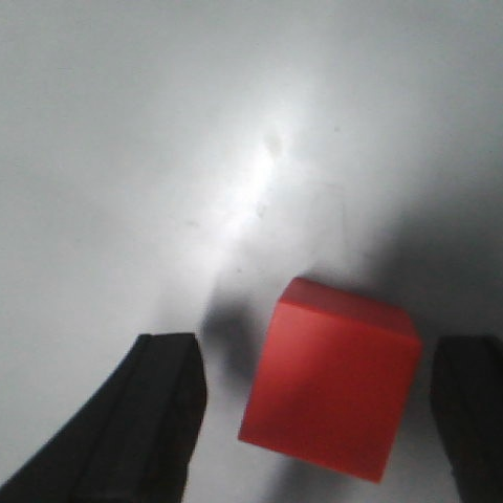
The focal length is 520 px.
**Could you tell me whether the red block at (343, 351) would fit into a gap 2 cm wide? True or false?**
False

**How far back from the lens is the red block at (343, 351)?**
Approximately 12.4 cm

